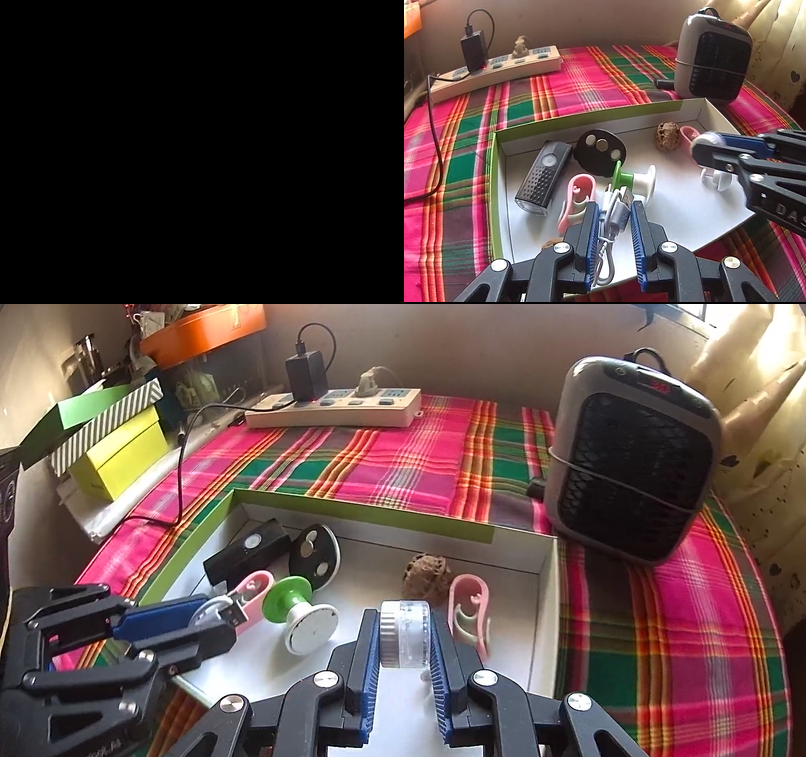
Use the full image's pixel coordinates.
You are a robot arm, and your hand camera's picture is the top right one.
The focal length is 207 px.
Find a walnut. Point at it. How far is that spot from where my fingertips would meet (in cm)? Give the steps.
Where the fingertips would meet: pixel (613, 208), depth ~ 13.1 cm
Walnut: pixel (667, 136), depth ~ 19.6 cm
Forward = object depth - fingertip depth = 19.6 - 13.1 = 6.5 cm
Right of the fingertips ~ 5.2 cm
Down from the fingertips ~ -5.3 cm
Straight-line distance = sqrt(forward**2 + right**2 + down**2) = sqrt(6.5**2 + 5.2**2 + (-5.3)**2) = 9.9 cm
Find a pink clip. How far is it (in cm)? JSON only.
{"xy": [576, 198], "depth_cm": 15.4}
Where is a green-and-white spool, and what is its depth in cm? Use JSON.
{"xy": [635, 179], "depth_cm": 15.4}
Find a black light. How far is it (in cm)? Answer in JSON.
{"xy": [543, 176], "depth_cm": 15.3}
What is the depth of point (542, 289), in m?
0.054
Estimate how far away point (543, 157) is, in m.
0.165
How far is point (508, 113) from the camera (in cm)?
24.2
